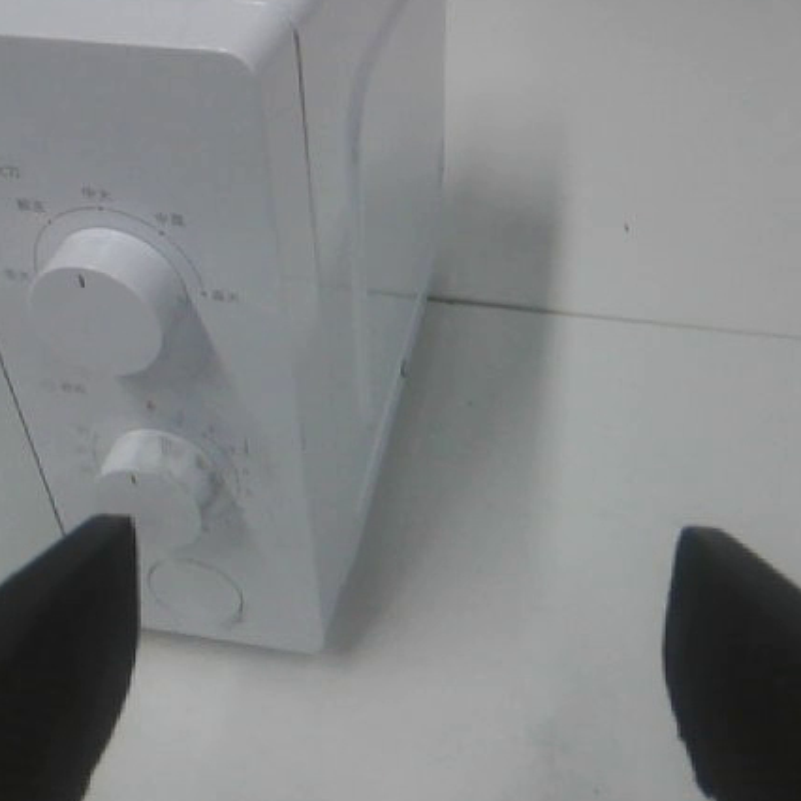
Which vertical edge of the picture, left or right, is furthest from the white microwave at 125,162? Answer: Right
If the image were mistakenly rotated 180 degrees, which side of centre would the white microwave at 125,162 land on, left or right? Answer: Right
